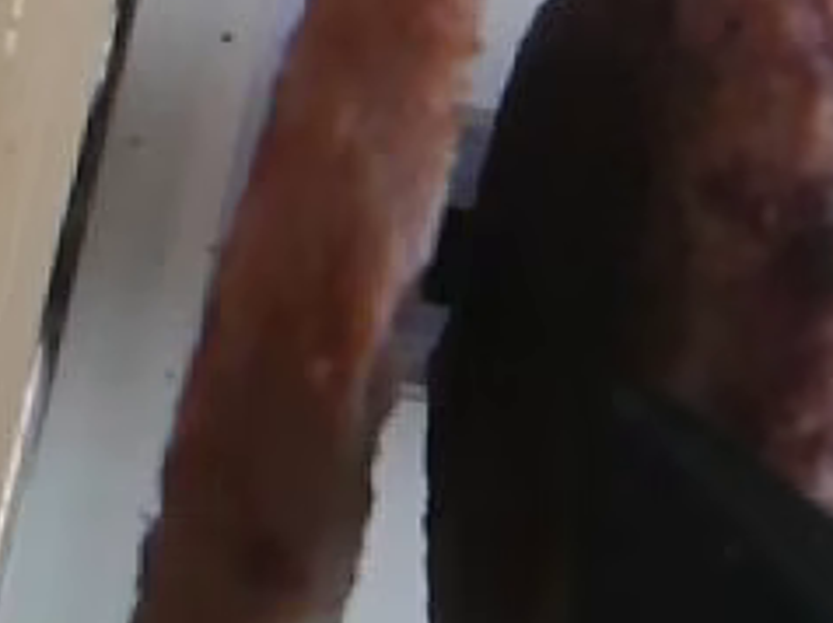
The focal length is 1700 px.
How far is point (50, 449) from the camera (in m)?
0.22
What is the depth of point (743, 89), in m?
0.13
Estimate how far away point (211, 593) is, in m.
0.13
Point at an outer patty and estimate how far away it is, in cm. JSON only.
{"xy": [292, 383], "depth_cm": 12.0}
